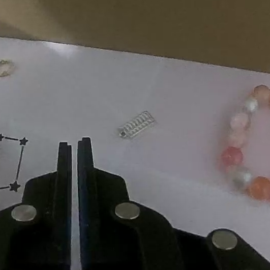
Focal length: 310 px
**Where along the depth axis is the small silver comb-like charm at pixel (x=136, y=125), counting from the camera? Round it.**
16 cm

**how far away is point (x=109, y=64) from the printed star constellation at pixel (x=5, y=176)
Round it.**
9 cm

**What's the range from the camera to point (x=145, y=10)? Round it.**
15 cm

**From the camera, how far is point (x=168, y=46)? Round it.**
17 cm

